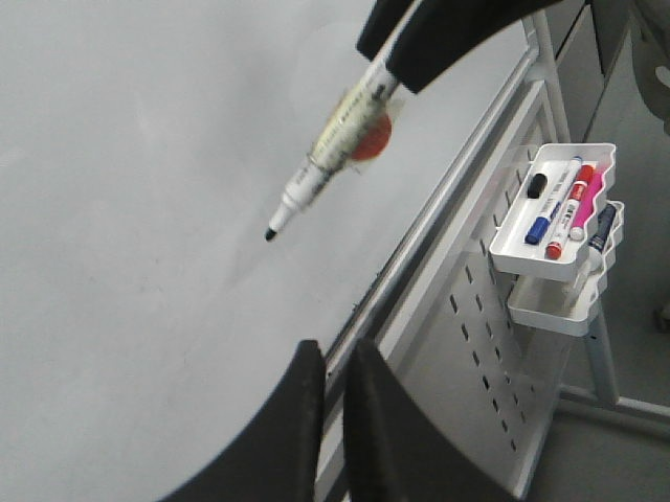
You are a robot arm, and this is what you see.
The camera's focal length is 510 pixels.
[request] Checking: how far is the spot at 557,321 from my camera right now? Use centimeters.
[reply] 55.5 cm
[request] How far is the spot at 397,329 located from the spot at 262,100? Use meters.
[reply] 0.210 m
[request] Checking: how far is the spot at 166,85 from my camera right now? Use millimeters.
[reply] 241 mm
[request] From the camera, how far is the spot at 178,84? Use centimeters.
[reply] 24.6 cm
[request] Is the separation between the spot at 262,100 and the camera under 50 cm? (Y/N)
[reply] Y
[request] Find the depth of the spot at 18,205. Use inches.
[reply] 7.7 in
